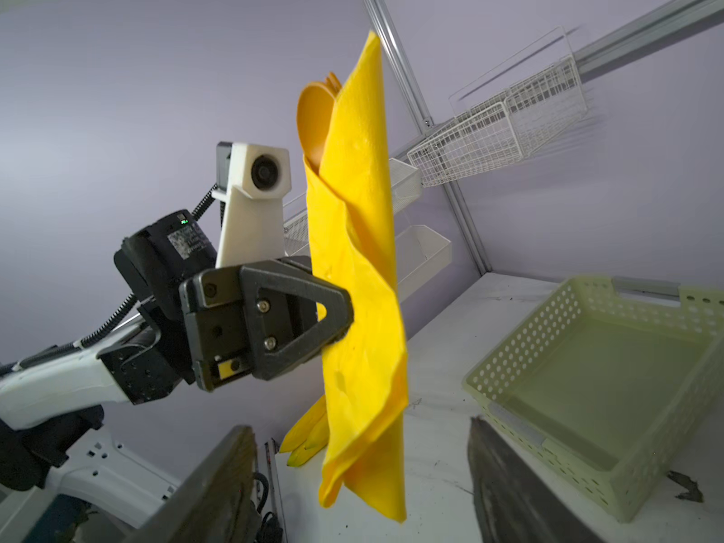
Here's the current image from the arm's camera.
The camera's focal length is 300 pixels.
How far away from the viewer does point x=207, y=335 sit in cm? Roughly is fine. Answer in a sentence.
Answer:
I'd estimate 17 cm.
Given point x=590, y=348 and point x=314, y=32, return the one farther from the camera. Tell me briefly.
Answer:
Point x=314, y=32, I'd say.
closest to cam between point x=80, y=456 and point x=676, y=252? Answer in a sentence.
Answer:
Point x=80, y=456 is the nearer one.
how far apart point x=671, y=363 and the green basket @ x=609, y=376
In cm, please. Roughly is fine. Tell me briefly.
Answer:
Around 7 cm, point to point.
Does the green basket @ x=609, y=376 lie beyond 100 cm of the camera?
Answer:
Nope.
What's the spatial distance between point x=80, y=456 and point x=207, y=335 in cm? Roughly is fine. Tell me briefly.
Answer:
Straight line: 36 cm.
